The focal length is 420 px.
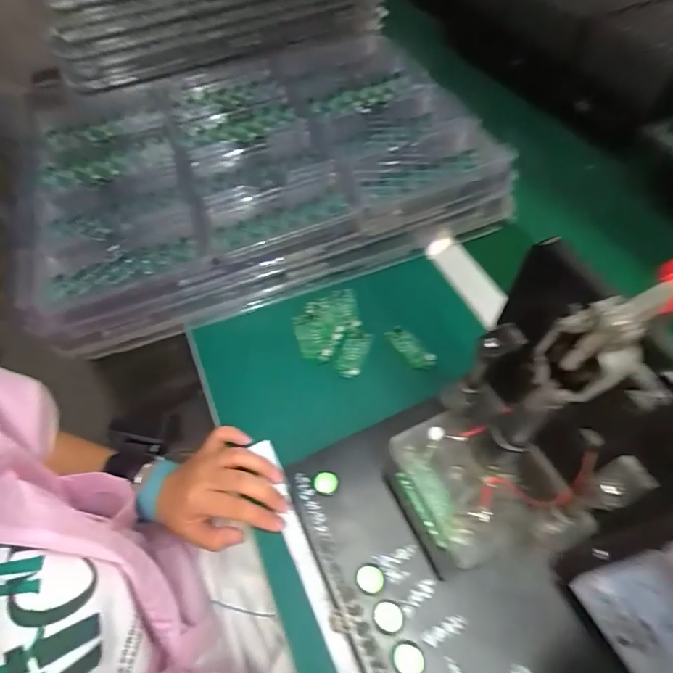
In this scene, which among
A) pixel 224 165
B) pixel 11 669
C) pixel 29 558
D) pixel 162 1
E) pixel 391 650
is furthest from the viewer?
pixel 162 1

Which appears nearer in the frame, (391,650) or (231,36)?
(391,650)

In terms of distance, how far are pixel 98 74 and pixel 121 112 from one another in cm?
10.6

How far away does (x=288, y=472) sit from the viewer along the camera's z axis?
1.086ft

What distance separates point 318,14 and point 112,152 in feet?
1.456

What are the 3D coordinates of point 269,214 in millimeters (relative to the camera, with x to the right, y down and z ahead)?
(-78, -142, 493)

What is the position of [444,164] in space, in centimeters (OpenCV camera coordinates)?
(13.2, -20.9, 51.6)

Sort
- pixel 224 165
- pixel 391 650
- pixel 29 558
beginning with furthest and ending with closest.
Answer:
pixel 224 165, pixel 391 650, pixel 29 558

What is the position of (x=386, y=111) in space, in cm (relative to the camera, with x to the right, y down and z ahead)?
(6.8, -30.8, 58.0)

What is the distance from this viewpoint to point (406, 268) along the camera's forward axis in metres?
0.519

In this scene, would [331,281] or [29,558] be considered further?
[331,281]

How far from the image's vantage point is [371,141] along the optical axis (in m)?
0.550

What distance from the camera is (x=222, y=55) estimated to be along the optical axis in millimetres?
695

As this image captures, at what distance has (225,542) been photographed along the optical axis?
350 mm

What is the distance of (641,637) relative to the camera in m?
0.230

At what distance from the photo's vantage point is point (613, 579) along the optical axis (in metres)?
0.239

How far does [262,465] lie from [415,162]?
0.396 meters

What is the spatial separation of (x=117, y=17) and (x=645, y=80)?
0.785 metres

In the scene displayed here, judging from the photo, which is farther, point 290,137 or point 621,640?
point 290,137

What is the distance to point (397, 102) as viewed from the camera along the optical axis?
0.583 metres

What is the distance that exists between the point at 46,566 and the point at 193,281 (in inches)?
10.91

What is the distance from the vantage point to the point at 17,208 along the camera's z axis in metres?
0.512

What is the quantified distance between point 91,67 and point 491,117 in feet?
2.177
